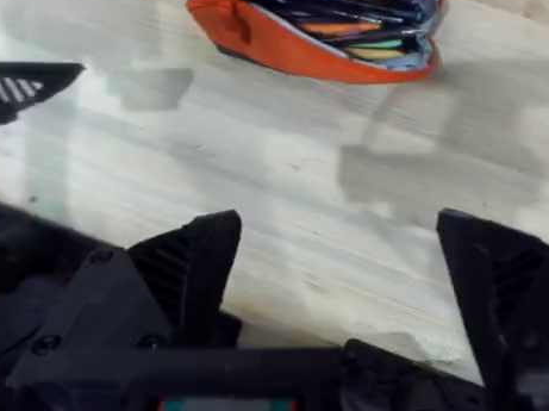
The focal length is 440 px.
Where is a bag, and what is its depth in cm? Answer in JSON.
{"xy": [294, 42], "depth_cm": 35.5}
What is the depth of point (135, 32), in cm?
46.9
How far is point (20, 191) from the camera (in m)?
0.54
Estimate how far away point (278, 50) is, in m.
0.38
